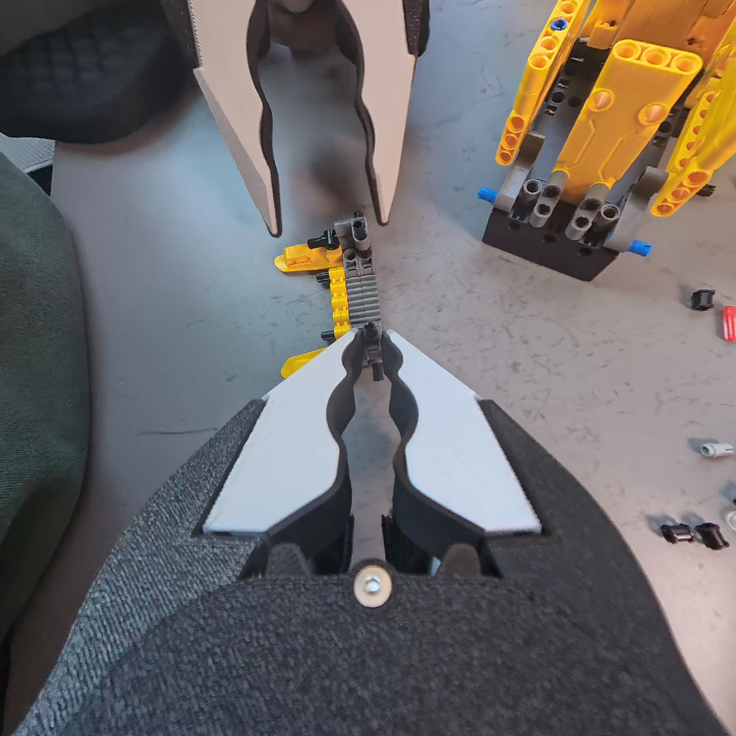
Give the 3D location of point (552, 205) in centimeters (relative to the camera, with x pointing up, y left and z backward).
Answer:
(6.8, -7.8, -14.0)

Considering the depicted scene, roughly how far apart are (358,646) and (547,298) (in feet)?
0.546

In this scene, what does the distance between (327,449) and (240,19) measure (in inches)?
6.24

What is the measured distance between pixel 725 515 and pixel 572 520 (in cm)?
13.6

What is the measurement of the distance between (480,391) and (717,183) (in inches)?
6.24

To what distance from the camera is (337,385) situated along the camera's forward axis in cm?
10.1

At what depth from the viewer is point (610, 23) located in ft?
0.476

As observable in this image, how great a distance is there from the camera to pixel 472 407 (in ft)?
0.302

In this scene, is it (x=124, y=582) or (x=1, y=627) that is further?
(x=1, y=627)

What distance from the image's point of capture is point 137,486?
0.175m

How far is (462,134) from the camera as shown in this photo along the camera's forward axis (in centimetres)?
19.0

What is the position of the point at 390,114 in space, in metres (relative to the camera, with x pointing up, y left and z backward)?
(0.108, -0.010, -0.143)

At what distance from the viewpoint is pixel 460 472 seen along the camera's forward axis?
7.4 cm

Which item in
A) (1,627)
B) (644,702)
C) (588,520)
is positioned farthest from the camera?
(1,627)

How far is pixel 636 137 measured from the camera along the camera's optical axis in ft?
0.363

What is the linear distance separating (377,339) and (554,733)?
0.400 feet

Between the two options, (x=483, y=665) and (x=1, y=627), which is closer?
(x=483, y=665)

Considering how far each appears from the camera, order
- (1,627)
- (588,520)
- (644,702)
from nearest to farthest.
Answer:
1. (644,702)
2. (588,520)
3. (1,627)

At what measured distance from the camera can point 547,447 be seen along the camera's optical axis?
0.152 metres

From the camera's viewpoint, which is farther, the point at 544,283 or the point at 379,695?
the point at 544,283

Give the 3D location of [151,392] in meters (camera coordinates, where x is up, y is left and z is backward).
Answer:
(-0.013, 0.115, -0.184)

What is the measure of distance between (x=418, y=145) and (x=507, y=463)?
0.188 meters

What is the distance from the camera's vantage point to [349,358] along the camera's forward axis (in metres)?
0.117
